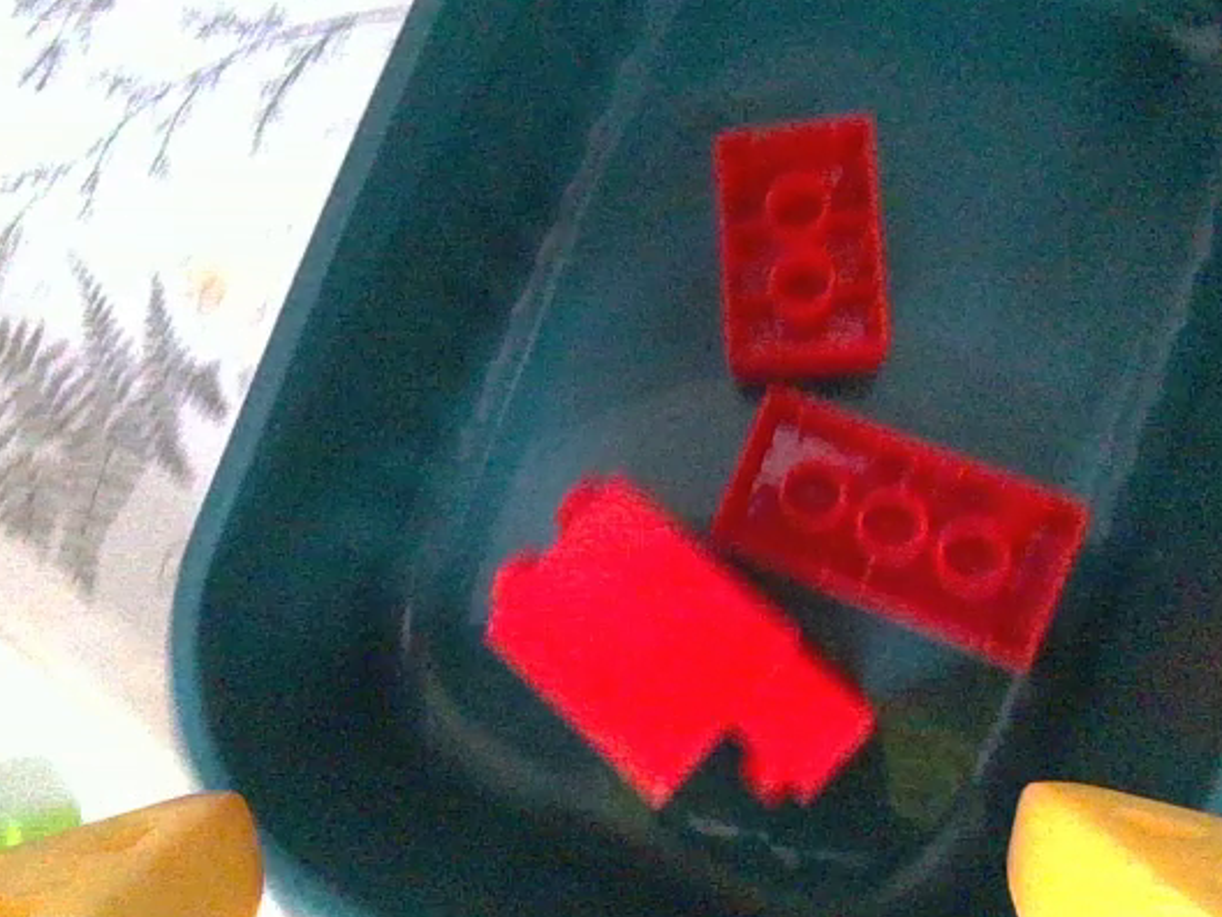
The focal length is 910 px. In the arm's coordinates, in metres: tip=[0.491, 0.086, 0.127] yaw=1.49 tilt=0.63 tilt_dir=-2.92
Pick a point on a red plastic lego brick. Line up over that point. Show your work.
Red plastic lego brick: pixel (908, 529)
Where the gripper would land: (736, 732)
Offset right in the image ≈ 0.037 m
Offset up in the image ≈ 0.040 m
Image right, in the arm's axes = (cos(yaw), sin(yaw)) = (cos(1.49), sin(1.49)) = (0.081, 0.997)
Image up, in the arm's axes = (-sin(yaw), cos(yaw)) = (-0.997, 0.081)
Move = offset right × image right + offset up × image up = 0.037 × (0.081, 0.997) + 0.040 × (-0.997, 0.081) = (-0.037, 0.040) m
New position = tip + move = (0.491, 0.086) + (-0.037, 0.040) = (0.454, 0.126) m
Length of the move = √((-0.037)² + 0.040²) = 0.054 m
Lined up to begin with (within 0.02 m)? 0.054 ≥ 0.02, so no
